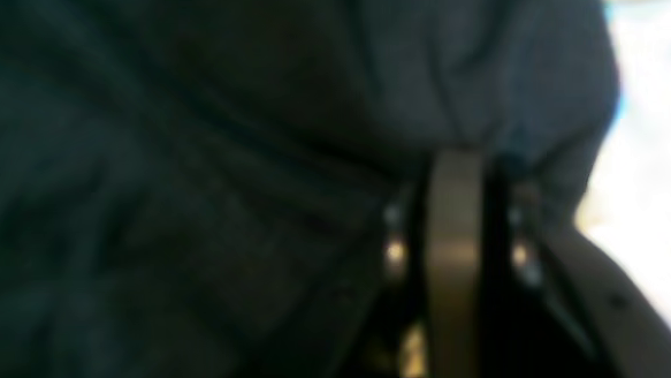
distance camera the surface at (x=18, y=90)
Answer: ~13.5 cm
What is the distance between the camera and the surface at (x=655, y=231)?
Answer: ~10.5 cm
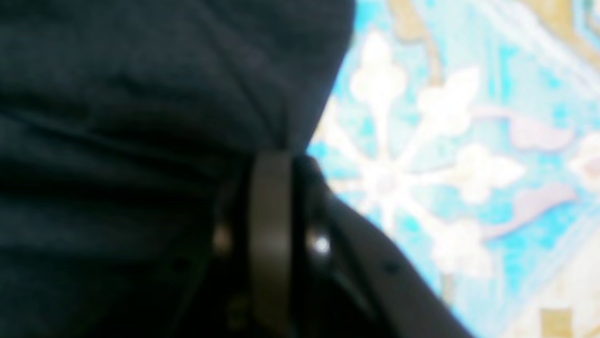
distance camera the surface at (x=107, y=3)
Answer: ~11.1 cm
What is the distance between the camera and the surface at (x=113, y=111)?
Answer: ~11.0 cm
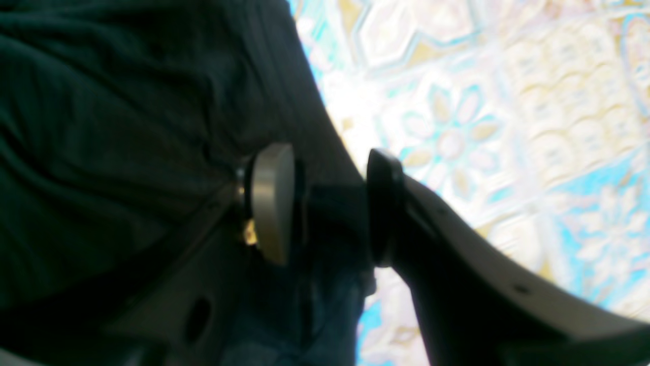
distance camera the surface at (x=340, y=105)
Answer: ~15.0 cm
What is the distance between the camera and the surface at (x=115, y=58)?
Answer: ~12.7 cm
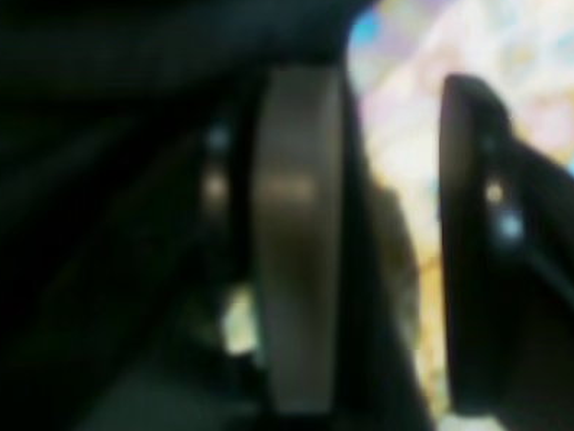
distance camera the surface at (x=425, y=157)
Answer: ~16.4 cm
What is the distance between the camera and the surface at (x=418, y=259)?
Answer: ~16.2 cm
